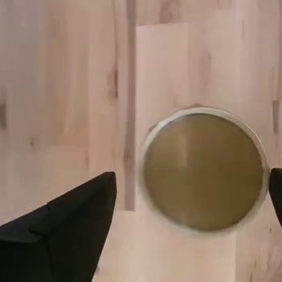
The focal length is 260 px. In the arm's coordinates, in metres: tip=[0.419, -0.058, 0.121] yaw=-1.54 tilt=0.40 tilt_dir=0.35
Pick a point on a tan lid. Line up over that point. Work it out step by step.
Tan lid: pixel (204, 169)
Going straight down, the gripper lands at: (194, 183)
Offset right in the image ≈ 0.004 m
Offset up in the image ≈ 0.006 m
Image right, in the arm's axes = (cos(yaw), sin(yaw)) = (cos(-1.54), sin(-1.54)) = (0.031, -1.000)
Image up, in the arm's axes = (-sin(yaw), cos(yaw)) = (1.000, 0.031)
Move = offset right × image right + offset up × image up = 0.004 × (0.031, -1.000) + 0.006 × (1.000, 0.031) = (0.006, -0.004) m
Goal = tip + move = (0.419, -0.058) + (0.006, -0.004) = (0.425, -0.062) m
Distance to move = √(0.006² + (-0.004)²) = 0.007 m
Lined up already (within 0.02 m)? 0.007 < 0.02, so yes
